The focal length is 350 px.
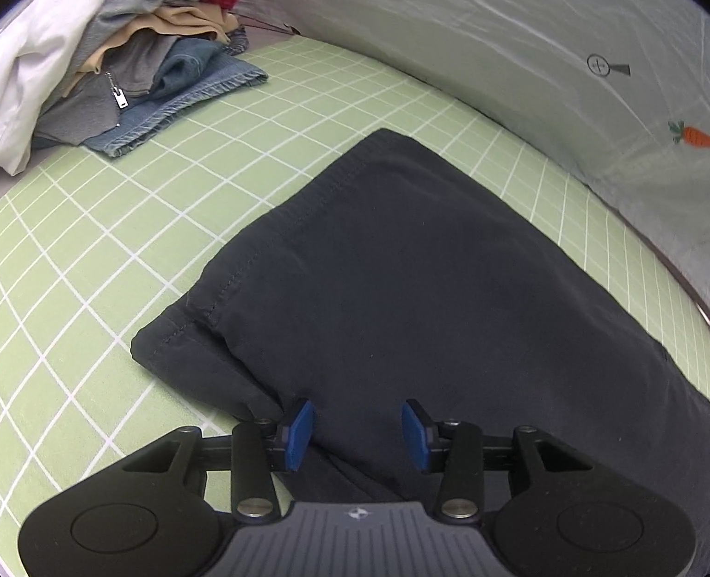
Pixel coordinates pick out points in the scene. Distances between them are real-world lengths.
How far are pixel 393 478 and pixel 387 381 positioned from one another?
52 mm

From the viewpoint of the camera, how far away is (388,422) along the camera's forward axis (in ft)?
0.537

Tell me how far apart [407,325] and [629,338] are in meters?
0.218

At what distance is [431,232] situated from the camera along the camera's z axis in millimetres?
246

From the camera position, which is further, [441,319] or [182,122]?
[182,122]

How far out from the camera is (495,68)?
1.085 feet

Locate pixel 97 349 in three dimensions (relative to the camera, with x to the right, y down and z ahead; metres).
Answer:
(-0.147, 0.031, 0.151)

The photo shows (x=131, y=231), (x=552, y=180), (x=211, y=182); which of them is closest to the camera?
(x=131, y=231)

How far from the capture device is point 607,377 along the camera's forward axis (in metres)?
0.206

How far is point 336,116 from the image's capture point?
1.059 ft

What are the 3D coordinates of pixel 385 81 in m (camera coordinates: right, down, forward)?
(0.040, -0.286, 0.407)

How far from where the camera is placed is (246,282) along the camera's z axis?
0.183m

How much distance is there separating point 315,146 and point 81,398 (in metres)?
0.262

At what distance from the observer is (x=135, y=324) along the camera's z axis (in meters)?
0.166

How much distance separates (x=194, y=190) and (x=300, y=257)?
0.106 metres

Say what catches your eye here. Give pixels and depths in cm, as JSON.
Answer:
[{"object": "dark garment", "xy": [426, 276], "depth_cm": 22.3}]

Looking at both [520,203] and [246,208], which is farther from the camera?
[520,203]

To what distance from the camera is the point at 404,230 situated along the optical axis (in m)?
0.240
